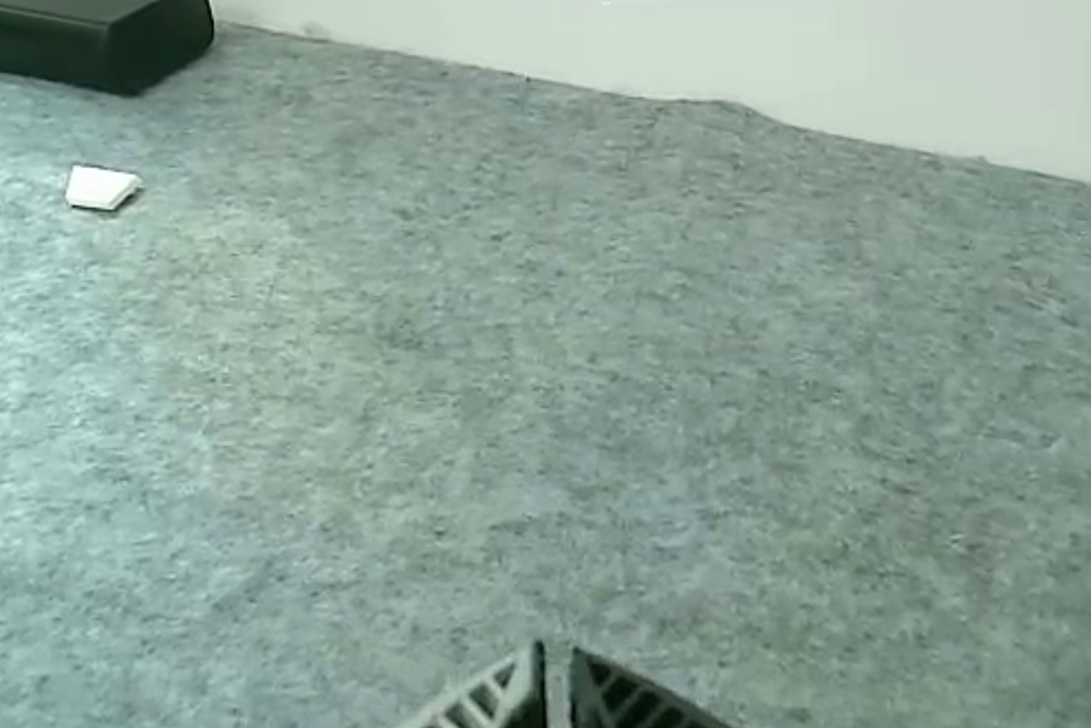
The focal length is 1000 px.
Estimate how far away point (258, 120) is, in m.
0.345
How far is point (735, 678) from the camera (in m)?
0.218
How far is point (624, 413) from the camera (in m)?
0.271
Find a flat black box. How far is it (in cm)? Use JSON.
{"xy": [71, 23], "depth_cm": 33.2}
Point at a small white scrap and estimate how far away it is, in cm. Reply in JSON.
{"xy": [100, 186], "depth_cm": 31.0}
